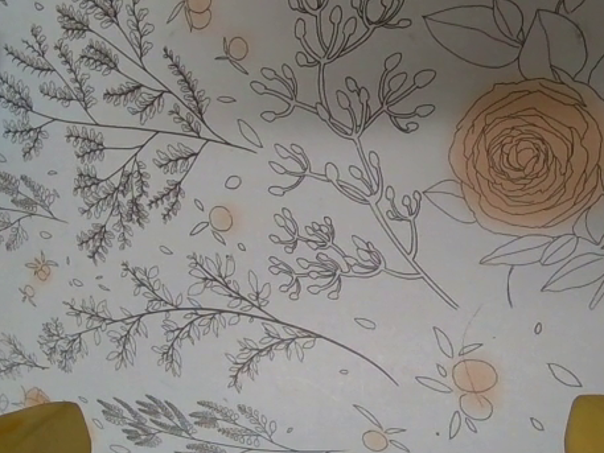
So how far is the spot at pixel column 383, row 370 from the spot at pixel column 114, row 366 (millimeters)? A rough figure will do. 116 mm
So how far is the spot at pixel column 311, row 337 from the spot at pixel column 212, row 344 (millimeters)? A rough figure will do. 41 mm
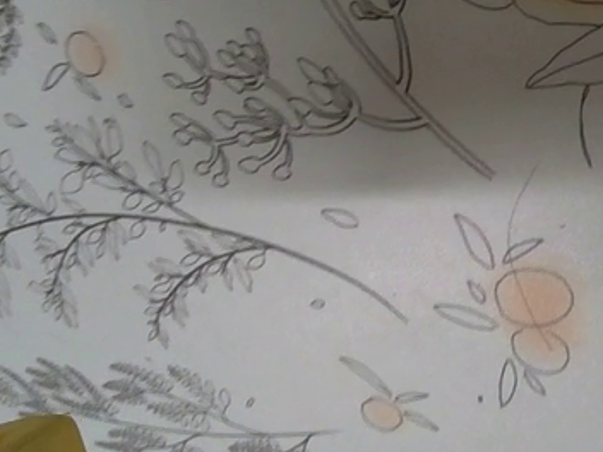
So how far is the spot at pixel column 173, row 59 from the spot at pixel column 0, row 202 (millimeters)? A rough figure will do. 66 mm
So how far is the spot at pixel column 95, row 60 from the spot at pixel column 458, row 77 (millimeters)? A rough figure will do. 72 mm
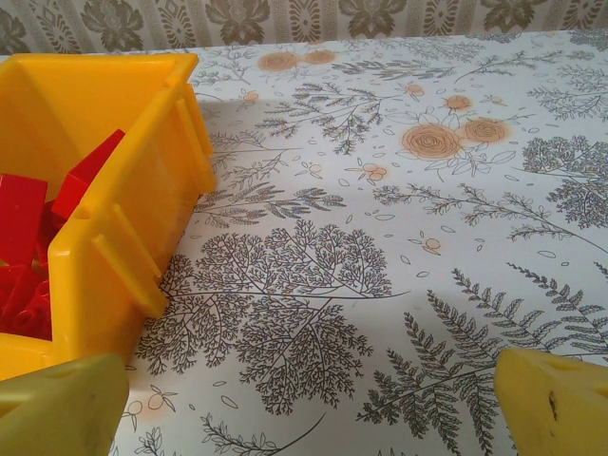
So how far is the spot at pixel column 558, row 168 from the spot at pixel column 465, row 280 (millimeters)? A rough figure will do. 114 mm
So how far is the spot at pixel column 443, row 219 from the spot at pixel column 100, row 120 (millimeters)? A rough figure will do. 227 mm
